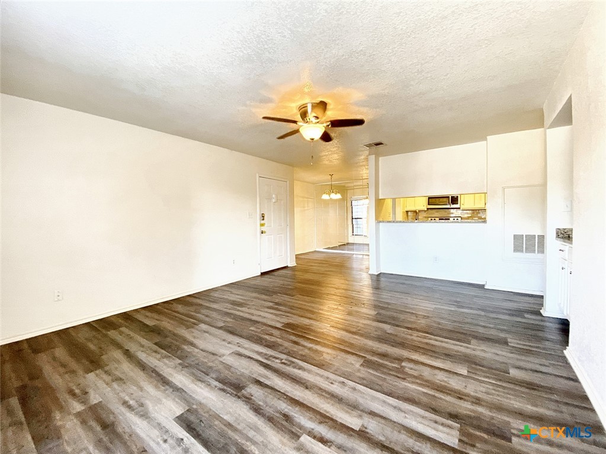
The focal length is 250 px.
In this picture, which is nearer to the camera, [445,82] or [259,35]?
[259,35]

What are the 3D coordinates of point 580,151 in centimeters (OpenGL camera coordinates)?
(206, 56, -186)

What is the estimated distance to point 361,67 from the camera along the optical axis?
2.18 meters

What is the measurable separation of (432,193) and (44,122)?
5.91m

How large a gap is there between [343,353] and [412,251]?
3.61 metres

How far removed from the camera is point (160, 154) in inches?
151

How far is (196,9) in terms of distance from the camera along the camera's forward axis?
1572mm

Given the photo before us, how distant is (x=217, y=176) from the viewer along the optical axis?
4.67 meters

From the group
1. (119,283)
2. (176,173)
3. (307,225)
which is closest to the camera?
(119,283)

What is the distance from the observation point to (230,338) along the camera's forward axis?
265 centimetres

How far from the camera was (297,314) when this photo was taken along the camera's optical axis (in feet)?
10.7

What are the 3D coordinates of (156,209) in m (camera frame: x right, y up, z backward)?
(-2.22, 0.27, -3.79)

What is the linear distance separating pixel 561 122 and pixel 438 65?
5.47ft

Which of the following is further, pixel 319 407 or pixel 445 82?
pixel 445 82

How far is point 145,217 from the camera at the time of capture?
3.66 meters

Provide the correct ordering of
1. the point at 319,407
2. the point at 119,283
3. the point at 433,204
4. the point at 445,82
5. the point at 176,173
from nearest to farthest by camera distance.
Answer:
the point at 319,407 < the point at 445,82 < the point at 119,283 < the point at 176,173 < the point at 433,204

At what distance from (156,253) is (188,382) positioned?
2.41 meters

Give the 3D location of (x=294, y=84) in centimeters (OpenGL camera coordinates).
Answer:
(-9, 138, -243)

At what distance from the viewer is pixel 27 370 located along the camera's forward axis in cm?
212

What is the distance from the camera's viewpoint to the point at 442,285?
14.7 feet

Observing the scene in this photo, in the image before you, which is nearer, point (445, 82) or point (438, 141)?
point (445, 82)

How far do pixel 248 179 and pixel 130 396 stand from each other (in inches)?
163

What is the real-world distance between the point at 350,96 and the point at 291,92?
640 mm
